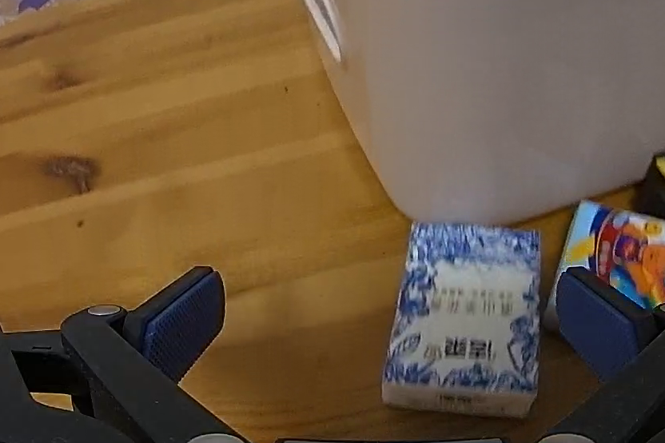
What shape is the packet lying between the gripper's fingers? It is a flat rectangular block.
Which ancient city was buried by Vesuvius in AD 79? Pompeii was buried when Vesuvius erupted in AD 79.
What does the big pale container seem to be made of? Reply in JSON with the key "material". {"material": "plastic"}
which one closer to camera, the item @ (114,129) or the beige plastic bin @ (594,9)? the beige plastic bin
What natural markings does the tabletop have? Wood grain and dark knots
